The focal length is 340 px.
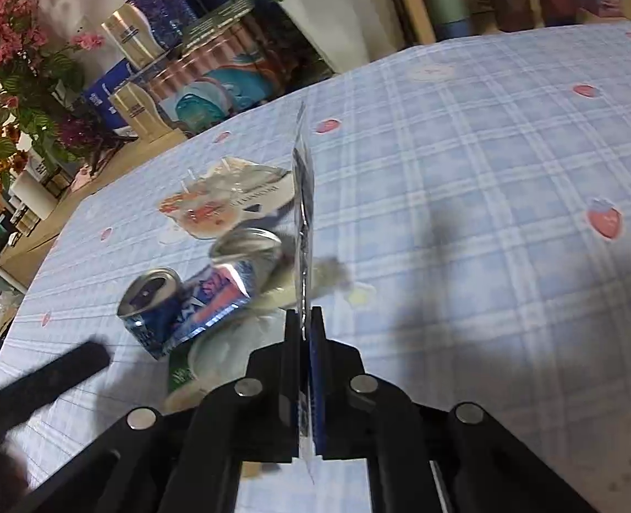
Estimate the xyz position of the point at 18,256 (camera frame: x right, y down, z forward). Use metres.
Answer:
(-1.220, 0.024, 0.999)

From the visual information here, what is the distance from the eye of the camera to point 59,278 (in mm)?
432

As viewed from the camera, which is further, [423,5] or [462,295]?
[423,5]

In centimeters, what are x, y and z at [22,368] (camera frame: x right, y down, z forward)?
(-41.2, 16.9, 32.7)

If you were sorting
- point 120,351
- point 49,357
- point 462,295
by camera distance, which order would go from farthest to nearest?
1. point 49,357
2. point 120,351
3. point 462,295

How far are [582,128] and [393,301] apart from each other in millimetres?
204

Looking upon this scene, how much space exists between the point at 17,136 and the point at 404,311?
132.9cm

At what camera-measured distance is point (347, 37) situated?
15.50 inches

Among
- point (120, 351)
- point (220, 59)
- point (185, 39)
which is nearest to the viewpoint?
point (120, 351)

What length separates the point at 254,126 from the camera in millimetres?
417

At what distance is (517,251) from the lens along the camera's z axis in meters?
0.17

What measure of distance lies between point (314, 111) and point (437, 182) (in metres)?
0.20

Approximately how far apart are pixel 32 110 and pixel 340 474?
1159mm

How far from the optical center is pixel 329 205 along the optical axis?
25.7 cm

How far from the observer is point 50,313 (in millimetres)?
376

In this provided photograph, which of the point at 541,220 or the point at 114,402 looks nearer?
the point at 541,220

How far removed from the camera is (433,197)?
215 millimetres

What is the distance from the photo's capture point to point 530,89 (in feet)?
0.78

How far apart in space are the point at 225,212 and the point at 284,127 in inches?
6.58

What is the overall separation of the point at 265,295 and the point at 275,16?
1.789 feet

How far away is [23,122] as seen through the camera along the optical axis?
2.362 feet

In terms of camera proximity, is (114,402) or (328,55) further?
(328,55)

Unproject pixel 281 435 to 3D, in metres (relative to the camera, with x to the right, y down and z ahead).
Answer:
(-0.007, 0.041, 0.069)
